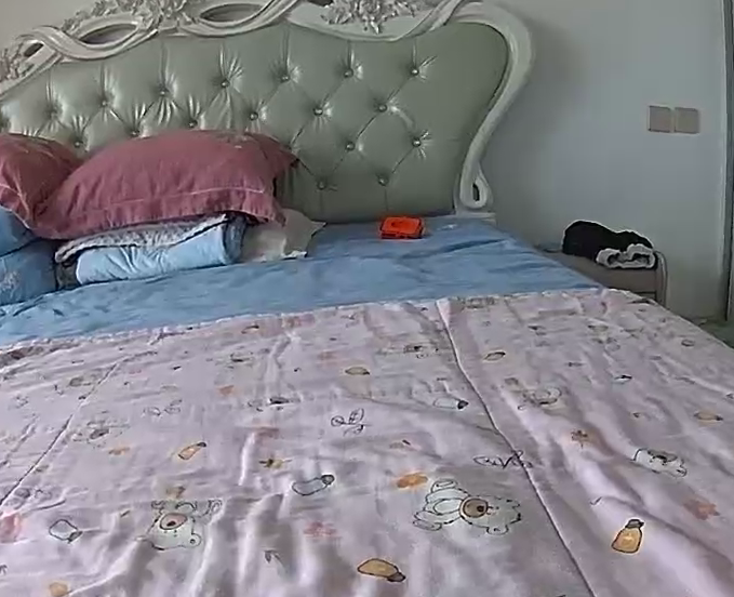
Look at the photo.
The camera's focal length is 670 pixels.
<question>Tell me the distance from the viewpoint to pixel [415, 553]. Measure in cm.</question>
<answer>30.7 cm</answer>
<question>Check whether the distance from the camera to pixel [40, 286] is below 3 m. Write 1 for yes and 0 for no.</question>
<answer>1</answer>
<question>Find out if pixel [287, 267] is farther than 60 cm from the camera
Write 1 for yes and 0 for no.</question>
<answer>1</answer>
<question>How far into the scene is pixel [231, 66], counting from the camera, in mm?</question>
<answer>1917 mm</answer>
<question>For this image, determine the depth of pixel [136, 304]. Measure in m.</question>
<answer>1.190 m</answer>
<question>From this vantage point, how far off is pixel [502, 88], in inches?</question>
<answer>76.5 in</answer>
